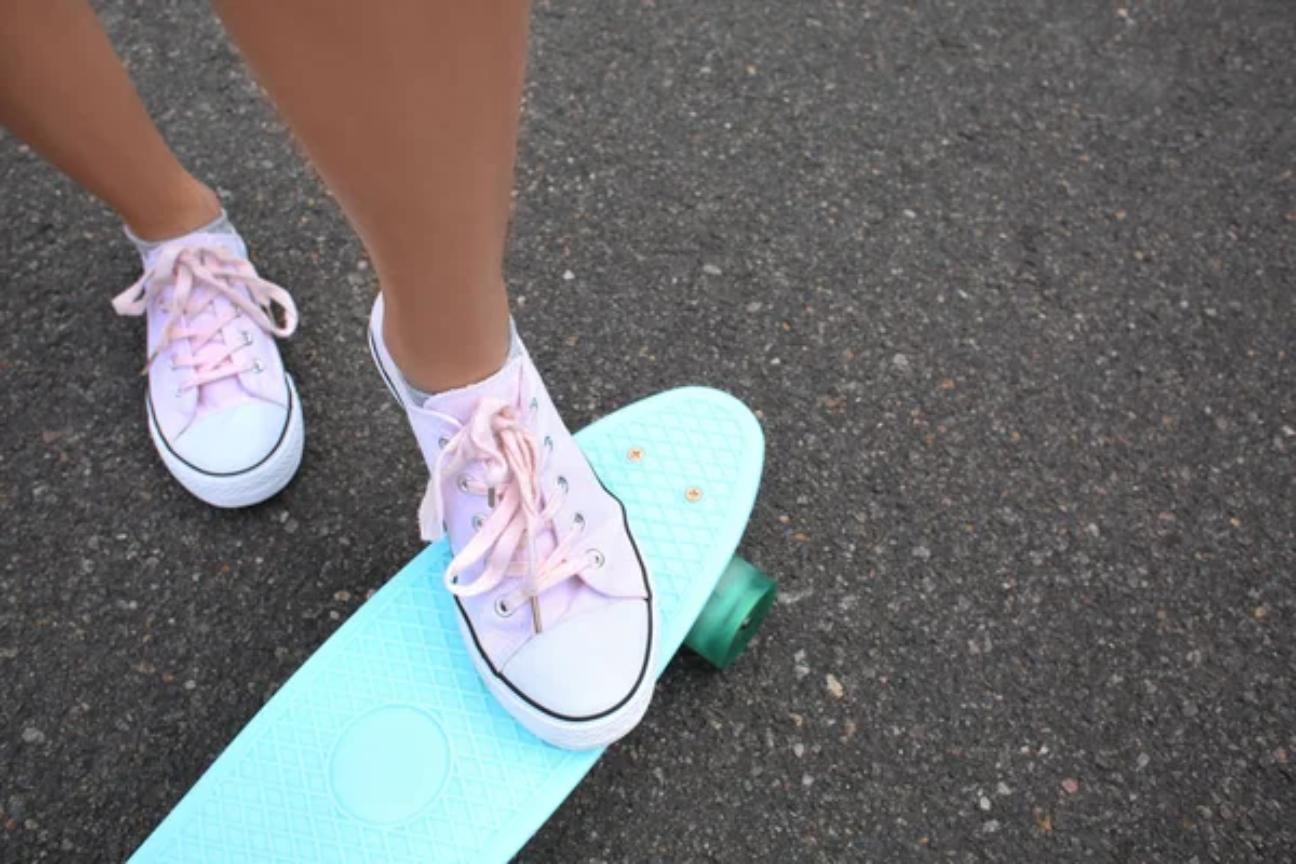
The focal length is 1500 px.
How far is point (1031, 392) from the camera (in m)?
0.835
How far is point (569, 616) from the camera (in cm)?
65.4
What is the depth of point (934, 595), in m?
0.758
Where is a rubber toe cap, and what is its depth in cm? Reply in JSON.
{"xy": [586, 662], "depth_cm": 64.7}
